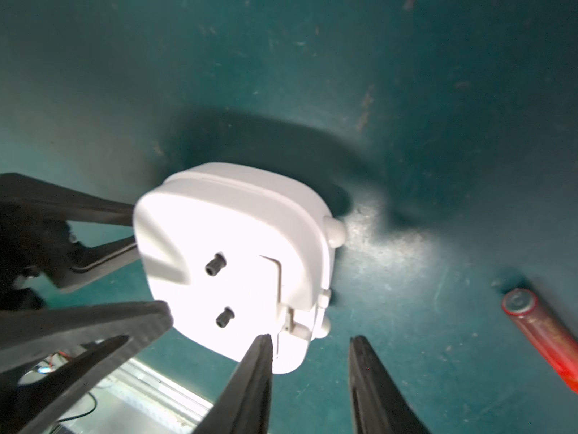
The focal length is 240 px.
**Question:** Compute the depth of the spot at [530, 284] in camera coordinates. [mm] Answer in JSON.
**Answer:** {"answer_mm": 102}

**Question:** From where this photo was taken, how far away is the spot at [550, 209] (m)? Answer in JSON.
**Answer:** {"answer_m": 0.089}

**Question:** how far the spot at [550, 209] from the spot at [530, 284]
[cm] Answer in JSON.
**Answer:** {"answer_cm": 3.3}

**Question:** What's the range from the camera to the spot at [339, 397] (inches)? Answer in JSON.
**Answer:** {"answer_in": 7.3}

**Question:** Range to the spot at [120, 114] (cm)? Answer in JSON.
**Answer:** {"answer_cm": 15.0}

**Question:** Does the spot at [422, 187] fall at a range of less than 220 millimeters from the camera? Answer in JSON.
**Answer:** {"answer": true}

